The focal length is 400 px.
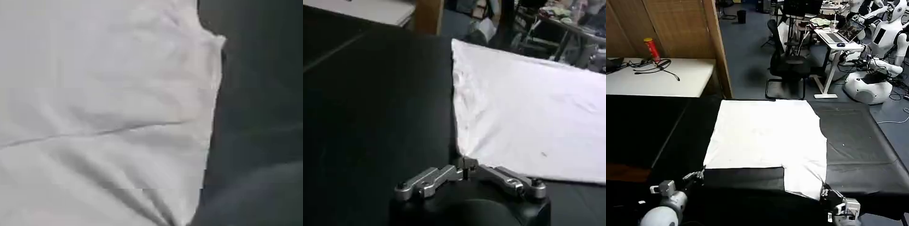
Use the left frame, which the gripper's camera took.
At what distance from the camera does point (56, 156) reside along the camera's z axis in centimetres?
26.0

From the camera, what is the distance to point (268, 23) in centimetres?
41.0

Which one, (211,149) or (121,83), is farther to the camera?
(121,83)

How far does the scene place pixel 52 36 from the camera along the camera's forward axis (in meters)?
0.399

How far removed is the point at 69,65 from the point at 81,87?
0.038m

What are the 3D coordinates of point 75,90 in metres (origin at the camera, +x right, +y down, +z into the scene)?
(-0.061, -0.017, 0.322)

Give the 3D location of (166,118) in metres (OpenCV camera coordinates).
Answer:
(0.011, 0.004, 0.289)

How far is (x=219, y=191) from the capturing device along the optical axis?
23.6 cm

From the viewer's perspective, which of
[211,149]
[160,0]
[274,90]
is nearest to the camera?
[211,149]

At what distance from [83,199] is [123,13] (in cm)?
24.7

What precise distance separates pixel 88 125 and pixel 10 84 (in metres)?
0.096

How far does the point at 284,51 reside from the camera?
36.6 centimetres

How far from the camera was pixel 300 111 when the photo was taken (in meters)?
0.295

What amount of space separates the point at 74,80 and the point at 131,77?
0.047 m

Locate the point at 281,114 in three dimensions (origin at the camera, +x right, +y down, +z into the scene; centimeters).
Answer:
(9.8, 0.2, 29.2)

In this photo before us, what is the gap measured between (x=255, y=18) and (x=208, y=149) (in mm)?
210

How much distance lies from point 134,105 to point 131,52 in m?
0.082

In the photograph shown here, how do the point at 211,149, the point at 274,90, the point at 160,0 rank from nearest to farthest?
the point at 211,149 → the point at 274,90 → the point at 160,0

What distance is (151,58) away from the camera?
14.07 inches

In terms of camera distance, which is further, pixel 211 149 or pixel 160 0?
pixel 160 0

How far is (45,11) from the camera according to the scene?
44.4cm

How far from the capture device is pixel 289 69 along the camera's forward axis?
0.341 m
